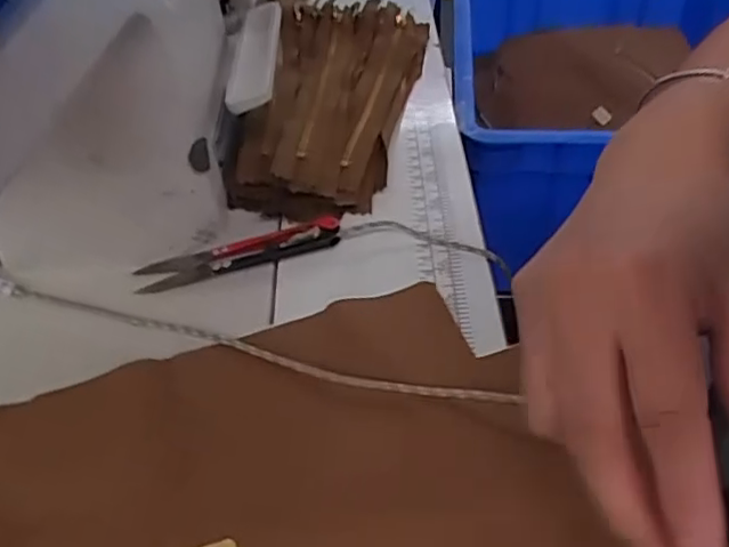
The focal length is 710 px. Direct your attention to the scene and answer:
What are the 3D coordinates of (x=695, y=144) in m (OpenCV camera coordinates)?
(0.129, -0.050, 0.263)

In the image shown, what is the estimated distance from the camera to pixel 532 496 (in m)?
0.272

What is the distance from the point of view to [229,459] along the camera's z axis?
29.9cm

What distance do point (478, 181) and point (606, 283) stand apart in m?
0.392

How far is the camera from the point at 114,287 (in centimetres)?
37.4

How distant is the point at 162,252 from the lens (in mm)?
380

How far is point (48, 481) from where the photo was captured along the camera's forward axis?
0.971 feet

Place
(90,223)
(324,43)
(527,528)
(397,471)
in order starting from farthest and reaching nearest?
(324,43) → (90,223) → (397,471) → (527,528)

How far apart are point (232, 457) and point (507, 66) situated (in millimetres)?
682

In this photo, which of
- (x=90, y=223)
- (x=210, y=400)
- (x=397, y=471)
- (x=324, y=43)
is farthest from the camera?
(x=324, y=43)

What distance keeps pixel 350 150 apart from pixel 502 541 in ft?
0.802

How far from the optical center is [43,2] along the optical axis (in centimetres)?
21.3

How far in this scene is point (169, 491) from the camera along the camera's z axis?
290 millimetres

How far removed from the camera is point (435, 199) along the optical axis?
409mm

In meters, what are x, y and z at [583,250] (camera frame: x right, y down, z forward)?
(0.070, -0.007, 0.219)

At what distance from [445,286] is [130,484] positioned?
0.167 meters

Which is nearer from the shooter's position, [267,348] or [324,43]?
[267,348]

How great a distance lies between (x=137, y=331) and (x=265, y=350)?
66 mm

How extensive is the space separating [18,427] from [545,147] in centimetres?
41.5

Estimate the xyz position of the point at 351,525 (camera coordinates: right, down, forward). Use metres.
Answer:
(-0.004, 0.096, 0.276)

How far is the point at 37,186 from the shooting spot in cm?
34.3

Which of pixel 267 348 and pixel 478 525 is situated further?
pixel 267 348

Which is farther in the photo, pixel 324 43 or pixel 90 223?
pixel 324 43
